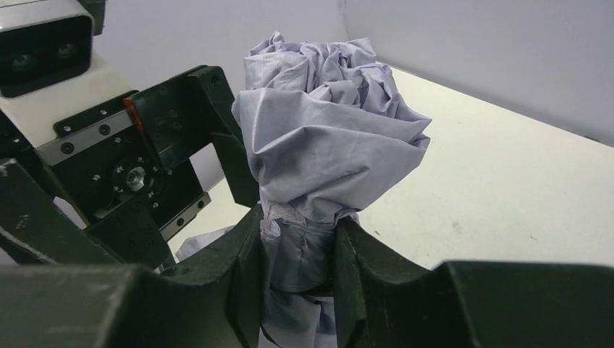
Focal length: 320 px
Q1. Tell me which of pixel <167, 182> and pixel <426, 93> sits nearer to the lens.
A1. Pixel <167, 182>.

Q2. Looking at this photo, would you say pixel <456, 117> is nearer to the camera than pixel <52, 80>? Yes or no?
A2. No.

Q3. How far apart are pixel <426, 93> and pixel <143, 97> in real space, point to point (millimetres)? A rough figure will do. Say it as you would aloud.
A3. Six hundred fifty-nine millimetres.

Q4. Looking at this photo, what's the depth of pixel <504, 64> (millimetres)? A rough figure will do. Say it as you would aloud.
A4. Five hundred forty-four millimetres.

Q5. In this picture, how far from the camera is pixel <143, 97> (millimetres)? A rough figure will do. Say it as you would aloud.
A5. One hundred seventy-eight millimetres.

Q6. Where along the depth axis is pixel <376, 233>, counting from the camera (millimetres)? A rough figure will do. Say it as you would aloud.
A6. Five hundred fifty-nine millimetres.

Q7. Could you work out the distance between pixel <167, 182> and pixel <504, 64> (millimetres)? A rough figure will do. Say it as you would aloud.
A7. Five hundred eighty-seven millimetres.

